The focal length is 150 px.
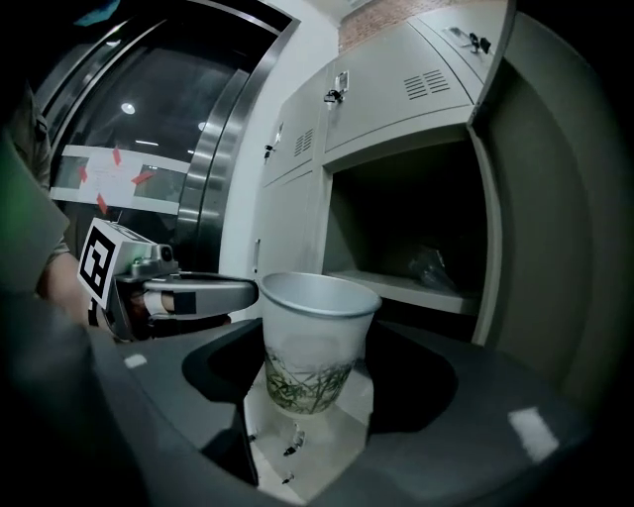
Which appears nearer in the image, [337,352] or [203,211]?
[337,352]

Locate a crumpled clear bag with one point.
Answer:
(431, 265)

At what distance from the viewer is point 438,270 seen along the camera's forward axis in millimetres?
189

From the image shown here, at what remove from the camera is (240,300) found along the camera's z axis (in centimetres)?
12.7

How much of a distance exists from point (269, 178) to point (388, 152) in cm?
37.4

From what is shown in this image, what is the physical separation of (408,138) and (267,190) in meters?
0.404

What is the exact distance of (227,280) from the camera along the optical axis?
0.134 metres

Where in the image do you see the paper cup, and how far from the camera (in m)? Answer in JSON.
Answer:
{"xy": [320, 327], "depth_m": 0.055}

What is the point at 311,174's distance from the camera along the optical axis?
0.975 ft

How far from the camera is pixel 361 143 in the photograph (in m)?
0.211

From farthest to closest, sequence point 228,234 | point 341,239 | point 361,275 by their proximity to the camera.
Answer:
point 228,234, point 341,239, point 361,275

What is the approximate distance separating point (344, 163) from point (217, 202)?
16.24 inches

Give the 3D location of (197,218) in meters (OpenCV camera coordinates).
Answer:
(-0.375, -0.097, 0.393)

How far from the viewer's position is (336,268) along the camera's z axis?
361 mm

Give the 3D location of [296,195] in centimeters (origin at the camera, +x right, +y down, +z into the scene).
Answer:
(-4.6, -12.2, 32.8)

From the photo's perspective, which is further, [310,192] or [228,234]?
[228,234]

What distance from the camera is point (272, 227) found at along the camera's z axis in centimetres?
39.3

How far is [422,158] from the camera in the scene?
0.624ft

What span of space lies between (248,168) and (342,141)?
40.8 cm
